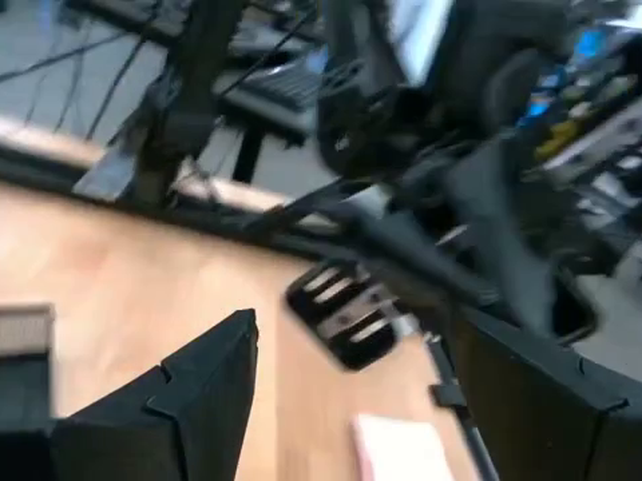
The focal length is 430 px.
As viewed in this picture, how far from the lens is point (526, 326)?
10.9cm

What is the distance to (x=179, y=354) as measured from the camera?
0.08 m

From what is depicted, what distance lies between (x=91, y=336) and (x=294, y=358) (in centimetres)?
17.9

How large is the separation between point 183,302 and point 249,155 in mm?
837

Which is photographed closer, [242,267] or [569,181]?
[569,181]

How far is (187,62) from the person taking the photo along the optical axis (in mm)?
443

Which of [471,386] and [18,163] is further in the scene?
[18,163]

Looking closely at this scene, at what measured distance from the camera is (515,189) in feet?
0.50

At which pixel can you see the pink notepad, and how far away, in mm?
(399, 448), 349 mm

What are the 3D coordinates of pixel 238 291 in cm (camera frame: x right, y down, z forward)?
(-8.9, 5.6, 46.5)

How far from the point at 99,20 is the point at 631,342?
2731 millimetres

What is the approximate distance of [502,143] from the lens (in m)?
0.15

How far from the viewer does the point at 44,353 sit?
1.058 ft

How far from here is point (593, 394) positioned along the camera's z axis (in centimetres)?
6.3

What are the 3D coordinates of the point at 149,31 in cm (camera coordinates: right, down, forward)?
(-37.2, -45.2, 92.6)

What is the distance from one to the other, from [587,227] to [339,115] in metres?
0.16

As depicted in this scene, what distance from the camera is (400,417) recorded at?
15.48 inches

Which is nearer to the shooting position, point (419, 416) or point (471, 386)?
point (471, 386)
